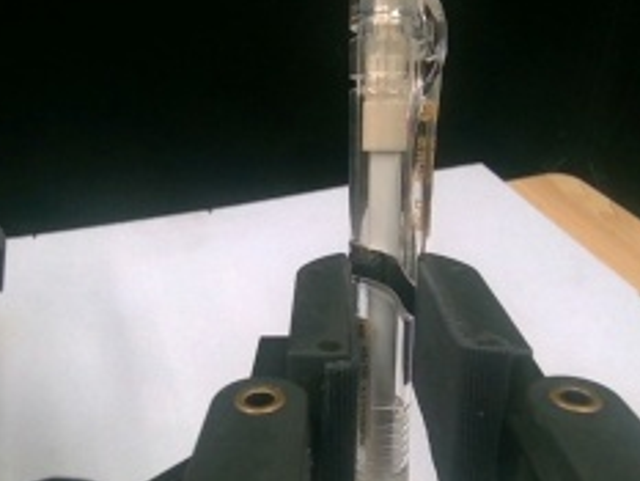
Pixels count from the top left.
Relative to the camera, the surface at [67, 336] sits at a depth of 13.7 in.
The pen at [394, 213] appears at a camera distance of 3.8 in.
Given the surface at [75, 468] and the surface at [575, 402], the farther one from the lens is the surface at [75, 468].
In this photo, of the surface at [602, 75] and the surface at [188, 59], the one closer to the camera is the surface at [188, 59].
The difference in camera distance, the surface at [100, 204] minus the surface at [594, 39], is -16.3 in.
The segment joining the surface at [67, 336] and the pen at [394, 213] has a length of 12.0 in.
